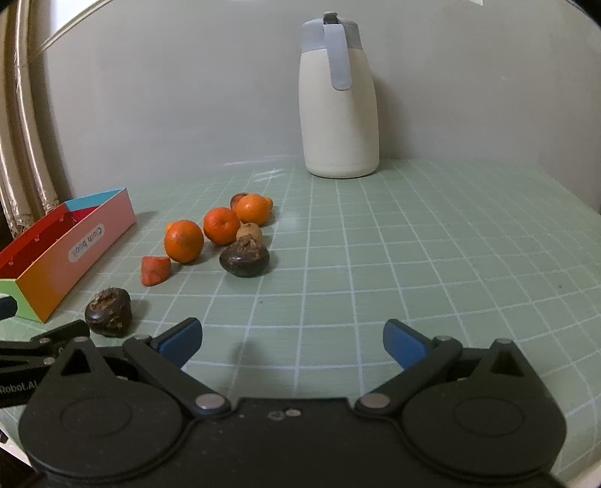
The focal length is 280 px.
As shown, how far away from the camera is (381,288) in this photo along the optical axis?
0.208 metres

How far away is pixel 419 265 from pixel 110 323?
0.260 metres

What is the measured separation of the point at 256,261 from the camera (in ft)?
0.760

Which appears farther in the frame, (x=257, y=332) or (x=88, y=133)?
(x=88, y=133)

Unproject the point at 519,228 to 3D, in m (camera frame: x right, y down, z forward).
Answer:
(0.271, -0.031, 0.252)

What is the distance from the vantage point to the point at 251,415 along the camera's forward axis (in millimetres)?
52

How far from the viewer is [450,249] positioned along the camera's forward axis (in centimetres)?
23.8

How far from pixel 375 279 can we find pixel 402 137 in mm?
405

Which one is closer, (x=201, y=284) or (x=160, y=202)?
(x=201, y=284)

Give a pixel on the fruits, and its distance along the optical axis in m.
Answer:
(244, 256), 0.232 m

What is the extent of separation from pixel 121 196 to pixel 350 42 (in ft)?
1.358

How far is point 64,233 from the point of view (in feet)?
1.245

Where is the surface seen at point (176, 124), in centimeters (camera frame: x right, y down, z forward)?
(-25.9, -28.9, 53.3)

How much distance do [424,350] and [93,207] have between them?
502 mm

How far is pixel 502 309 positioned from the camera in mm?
164

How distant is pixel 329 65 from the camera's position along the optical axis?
30.2 cm

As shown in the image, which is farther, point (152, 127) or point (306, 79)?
point (152, 127)

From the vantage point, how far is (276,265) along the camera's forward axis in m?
0.252
